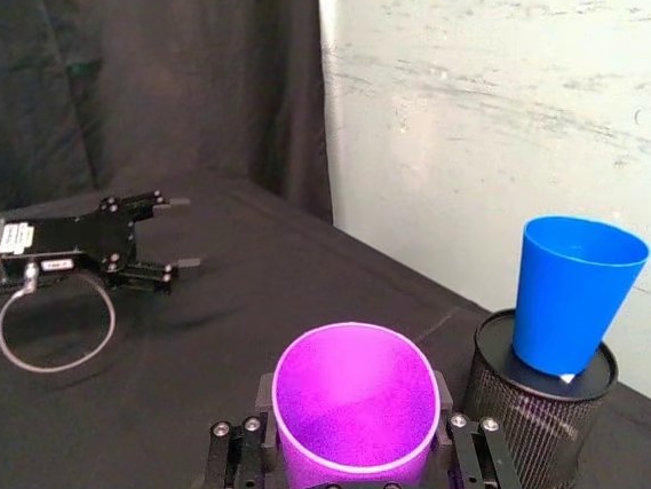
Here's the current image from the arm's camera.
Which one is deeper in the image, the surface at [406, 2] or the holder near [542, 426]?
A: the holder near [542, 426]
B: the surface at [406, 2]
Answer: B
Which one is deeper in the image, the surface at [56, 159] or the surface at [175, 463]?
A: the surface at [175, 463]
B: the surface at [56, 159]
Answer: B
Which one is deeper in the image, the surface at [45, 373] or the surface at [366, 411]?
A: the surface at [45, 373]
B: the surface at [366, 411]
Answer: A
